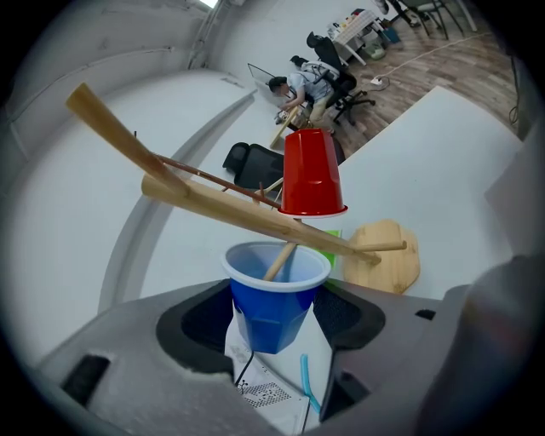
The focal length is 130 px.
Which is the more distant of the point at <372, 173> and the point at <334, 111>?
(A) the point at <372, 173>
(B) the point at <334, 111>
(B)
Tell which is farther away: the point at <355, 226> or the point at <195, 272>.
(A) the point at <195, 272>
(B) the point at <355, 226>
(A)
Of the two, the point at <281, 157> and the point at <169, 156>, which is closest to the camera?
(A) the point at <169, 156>
(B) the point at <281, 157>
(A)
What is the distance between the camera and the point at <324, 125>?
(A) 156.8 centimetres
(B) 321.2 centimetres
(A)
